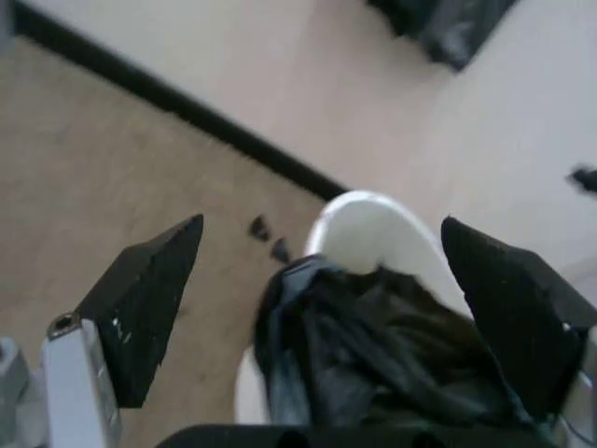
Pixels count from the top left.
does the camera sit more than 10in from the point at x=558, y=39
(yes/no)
yes
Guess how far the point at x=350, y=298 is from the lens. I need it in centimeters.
In camera coordinates, the point at x=350, y=298 has a depth of 26.0cm.
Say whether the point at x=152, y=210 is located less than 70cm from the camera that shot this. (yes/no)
yes
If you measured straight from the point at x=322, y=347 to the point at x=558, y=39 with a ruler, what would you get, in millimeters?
The point at x=322, y=347 and the point at x=558, y=39 are 588mm apart.
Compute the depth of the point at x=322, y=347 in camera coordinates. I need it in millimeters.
The point at x=322, y=347 sits 241mm from the camera.
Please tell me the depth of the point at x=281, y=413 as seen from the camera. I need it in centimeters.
Relative to the camera, the point at x=281, y=413 sits at a depth of 23.5cm.
